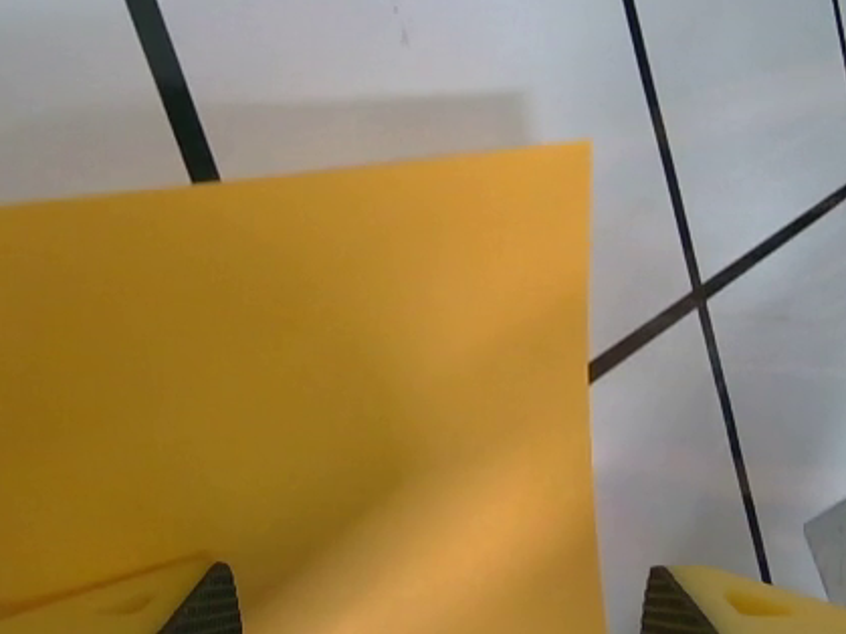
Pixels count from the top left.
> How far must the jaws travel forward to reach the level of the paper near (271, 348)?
0.022 metres
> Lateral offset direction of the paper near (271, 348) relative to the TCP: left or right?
left
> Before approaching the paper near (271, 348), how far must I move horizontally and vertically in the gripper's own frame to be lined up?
0.022 metres left / 0.022 metres up
